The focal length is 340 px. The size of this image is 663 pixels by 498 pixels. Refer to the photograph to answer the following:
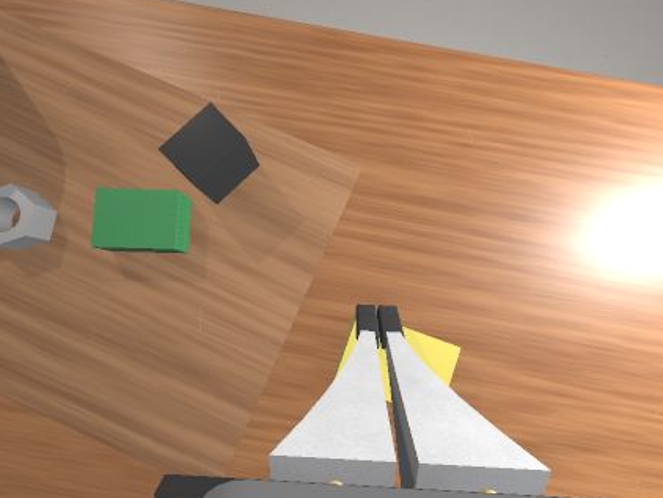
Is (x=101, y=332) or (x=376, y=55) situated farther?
(x=376, y=55)

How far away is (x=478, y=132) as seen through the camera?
0.733 feet

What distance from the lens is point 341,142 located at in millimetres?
223

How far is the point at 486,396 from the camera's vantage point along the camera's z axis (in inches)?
7.83

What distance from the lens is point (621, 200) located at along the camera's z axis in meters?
0.22

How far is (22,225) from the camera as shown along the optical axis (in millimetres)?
197

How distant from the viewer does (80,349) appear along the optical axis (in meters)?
0.20

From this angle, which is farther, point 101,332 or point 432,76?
point 432,76

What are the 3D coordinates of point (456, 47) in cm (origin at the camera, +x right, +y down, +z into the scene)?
(44.3, -70.5, 125.5)

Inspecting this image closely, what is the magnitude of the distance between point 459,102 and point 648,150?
12.4 centimetres

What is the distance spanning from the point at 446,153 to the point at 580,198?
0.09m

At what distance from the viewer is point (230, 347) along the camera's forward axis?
203mm

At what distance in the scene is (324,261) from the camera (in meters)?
0.21

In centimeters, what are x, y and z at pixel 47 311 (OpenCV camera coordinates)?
(-17.0, 3.9, 20.6)

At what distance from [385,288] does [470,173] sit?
0.297 ft

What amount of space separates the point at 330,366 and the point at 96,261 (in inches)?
6.15
